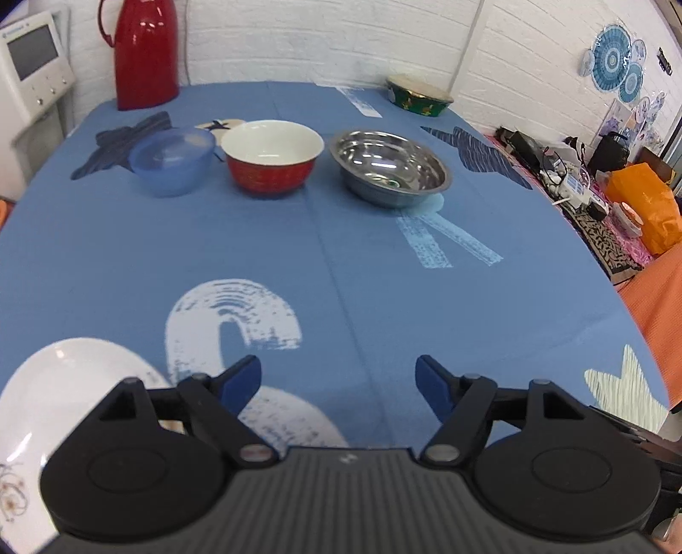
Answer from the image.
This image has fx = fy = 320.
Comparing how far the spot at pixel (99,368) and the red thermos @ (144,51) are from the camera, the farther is the red thermos @ (144,51).
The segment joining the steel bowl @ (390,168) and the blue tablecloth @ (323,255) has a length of 0.166 meters.
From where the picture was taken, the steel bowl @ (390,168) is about 0.377 meters away.
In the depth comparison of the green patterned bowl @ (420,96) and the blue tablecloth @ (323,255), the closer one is the blue tablecloth.
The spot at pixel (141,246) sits 0.246 meters from the camera.
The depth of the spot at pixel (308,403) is 0.200 meters.
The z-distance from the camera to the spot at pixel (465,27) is 0.576 meters.
